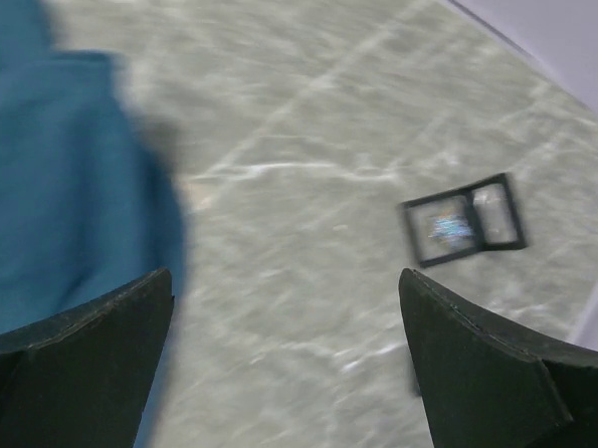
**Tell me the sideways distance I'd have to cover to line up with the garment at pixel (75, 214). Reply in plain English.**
Roughly 17.9 cm left for the garment at pixel (75, 214).

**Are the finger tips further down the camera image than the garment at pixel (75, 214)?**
Yes.

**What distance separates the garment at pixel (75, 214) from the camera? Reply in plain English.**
It's 32.1 cm away.

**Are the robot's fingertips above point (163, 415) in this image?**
Yes.

